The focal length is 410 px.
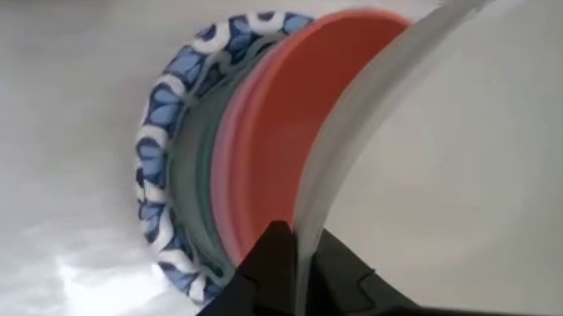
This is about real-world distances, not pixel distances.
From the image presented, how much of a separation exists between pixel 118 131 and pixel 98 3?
0.272 ft

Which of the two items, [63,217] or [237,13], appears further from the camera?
[237,13]

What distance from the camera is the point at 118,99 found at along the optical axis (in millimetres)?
253

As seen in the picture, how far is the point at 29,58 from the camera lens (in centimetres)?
22.8

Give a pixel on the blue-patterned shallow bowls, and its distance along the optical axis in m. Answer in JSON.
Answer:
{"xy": [163, 159], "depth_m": 0.202}

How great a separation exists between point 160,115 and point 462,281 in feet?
0.497

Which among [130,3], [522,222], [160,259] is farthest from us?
[130,3]

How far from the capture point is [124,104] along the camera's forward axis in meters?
0.255

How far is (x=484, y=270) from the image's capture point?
0.142m

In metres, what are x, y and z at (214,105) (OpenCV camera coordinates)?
(-0.039, -0.030, 0.231)

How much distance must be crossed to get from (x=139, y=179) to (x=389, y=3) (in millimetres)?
274

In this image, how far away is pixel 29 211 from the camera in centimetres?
22.3

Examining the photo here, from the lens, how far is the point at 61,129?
0.771ft

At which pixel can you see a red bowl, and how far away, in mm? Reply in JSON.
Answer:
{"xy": [274, 133], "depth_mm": 171}

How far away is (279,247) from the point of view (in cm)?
8.6

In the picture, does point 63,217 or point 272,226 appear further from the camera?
point 63,217

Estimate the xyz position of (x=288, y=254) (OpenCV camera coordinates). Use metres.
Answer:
(0.001, 0.020, 0.085)

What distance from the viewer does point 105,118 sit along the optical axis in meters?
0.249

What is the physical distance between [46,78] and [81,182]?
2.63 inches
